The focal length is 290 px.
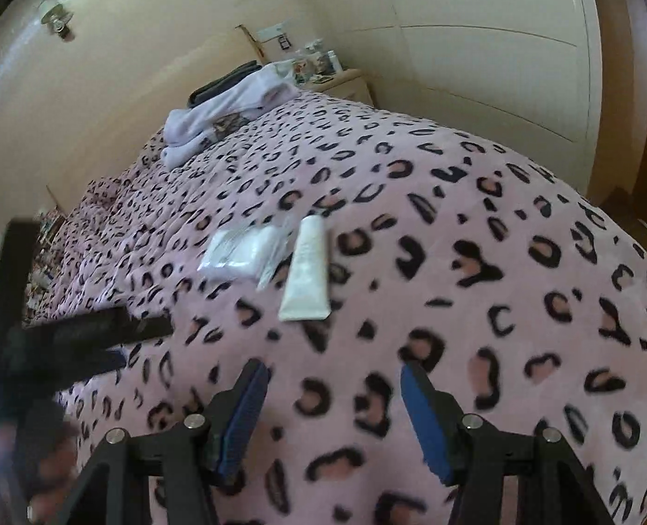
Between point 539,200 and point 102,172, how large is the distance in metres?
2.002

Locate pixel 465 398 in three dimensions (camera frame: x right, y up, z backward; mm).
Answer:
(98, -91, -162)

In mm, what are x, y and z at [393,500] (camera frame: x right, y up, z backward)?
(45, -154, -134)

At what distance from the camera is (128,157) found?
136.5 cm

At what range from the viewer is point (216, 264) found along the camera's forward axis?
28.8cm

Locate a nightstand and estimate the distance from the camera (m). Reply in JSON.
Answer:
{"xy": [343, 82], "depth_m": 1.345}

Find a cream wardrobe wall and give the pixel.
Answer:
(478, 61)

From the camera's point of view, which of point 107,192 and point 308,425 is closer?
point 308,425

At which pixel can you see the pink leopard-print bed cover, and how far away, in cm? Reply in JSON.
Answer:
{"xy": [478, 293], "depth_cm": 20.3}

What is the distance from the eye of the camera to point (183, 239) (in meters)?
0.437

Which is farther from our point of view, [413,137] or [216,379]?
[413,137]

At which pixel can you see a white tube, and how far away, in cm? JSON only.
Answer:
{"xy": [308, 270], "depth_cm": 25.3}

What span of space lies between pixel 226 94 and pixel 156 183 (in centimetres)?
38.0

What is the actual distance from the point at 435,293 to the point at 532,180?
191 millimetres

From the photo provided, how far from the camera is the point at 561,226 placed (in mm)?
206

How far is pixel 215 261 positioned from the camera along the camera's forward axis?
0.290m

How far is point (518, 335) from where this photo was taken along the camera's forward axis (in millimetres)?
171

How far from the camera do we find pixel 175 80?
1.269 metres

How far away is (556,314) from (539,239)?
0.249ft

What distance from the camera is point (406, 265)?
242mm

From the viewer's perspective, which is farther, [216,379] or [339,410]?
[216,379]
